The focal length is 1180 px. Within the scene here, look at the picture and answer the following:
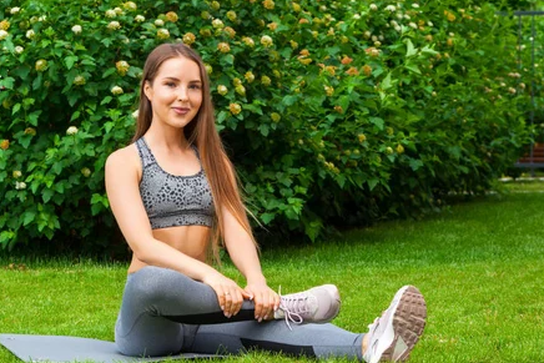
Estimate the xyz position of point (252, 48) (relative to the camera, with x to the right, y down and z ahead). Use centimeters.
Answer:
(-12, -82, 722)

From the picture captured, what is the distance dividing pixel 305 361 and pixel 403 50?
16.8 ft

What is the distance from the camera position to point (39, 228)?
6873 millimetres

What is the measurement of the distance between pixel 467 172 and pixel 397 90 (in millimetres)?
1606

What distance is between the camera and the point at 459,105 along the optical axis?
9.97 meters

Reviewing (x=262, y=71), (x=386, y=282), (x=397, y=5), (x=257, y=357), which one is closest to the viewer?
(x=257, y=357)

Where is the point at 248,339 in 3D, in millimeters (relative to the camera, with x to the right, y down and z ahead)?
(-82, 564, 4201)

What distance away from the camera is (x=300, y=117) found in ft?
24.3

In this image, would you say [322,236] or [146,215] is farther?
[322,236]

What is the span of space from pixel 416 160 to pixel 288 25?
5.97ft

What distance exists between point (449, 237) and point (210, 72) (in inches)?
96.4

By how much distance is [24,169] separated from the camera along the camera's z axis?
710 cm

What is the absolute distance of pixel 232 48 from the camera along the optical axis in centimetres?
706

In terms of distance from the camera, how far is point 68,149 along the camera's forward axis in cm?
682

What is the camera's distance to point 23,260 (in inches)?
287

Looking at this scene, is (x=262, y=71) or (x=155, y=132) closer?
(x=155, y=132)

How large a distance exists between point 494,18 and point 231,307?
808 cm

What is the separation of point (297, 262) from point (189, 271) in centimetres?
320

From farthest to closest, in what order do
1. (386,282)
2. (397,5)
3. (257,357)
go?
(397,5) → (386,282) → (257,357)

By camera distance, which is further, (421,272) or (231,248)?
(421,272)

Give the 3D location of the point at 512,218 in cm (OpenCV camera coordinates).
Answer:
(198, 31, 971)

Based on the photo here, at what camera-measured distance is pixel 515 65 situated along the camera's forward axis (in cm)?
1179

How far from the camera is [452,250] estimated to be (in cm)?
775
